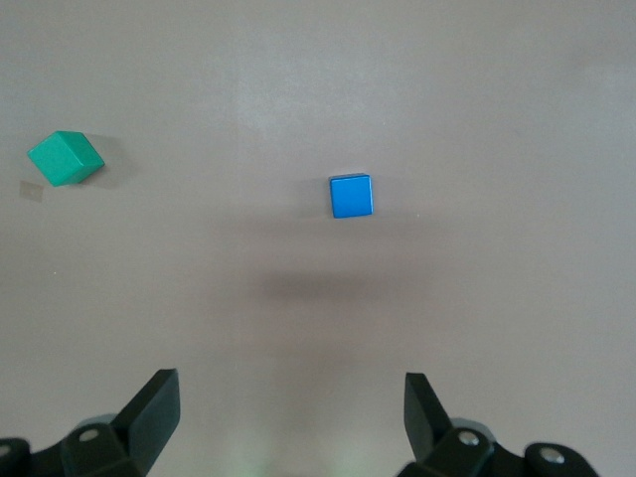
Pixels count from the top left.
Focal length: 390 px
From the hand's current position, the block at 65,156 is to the left.
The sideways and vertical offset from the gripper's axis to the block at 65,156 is 29.2 cm left and 12.5 cm up.
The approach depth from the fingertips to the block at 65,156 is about 31.1 cm.
